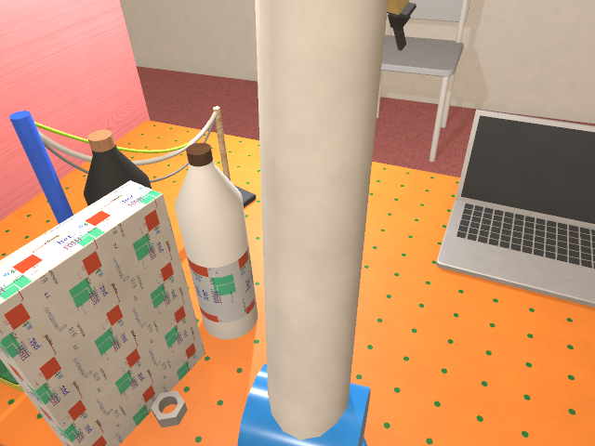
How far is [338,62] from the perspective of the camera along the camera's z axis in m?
0.271

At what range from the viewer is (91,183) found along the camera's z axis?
60.9 cm

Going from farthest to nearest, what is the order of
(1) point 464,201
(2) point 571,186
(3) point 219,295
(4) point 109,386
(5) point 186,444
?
(1) point 464,201 > (2) point 571,186 > (3) point 219,295 > (5) point 186,444 > (4) point 109,386

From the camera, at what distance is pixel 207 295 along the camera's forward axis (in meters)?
0.660

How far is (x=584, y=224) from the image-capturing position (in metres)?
0.877

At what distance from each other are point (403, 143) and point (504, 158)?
5.247 ft

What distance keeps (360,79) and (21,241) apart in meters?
0.876

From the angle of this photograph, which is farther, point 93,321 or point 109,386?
point 109,386

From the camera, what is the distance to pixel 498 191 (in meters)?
0.916

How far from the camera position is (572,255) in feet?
2.683

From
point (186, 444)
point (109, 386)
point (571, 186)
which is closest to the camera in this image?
point (109, 386)

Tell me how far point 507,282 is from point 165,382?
56.6 cm

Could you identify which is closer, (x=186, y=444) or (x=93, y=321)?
(x=93, y=321)

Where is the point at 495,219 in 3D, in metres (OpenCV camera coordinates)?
(0.386, -0.006, 0.901)

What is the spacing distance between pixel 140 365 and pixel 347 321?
31.9 centimetres

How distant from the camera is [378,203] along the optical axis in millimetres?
978

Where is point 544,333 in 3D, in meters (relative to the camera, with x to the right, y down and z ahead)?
(0.376, 0.168, 0.707)

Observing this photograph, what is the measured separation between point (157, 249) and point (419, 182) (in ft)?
2.200

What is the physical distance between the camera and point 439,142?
2.443 metres

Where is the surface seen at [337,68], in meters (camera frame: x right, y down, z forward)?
(0.024, -0.091, 0.272)

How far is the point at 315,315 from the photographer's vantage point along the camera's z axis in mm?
368

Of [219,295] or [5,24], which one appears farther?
[5,24]

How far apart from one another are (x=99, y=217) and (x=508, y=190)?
75.2 cm
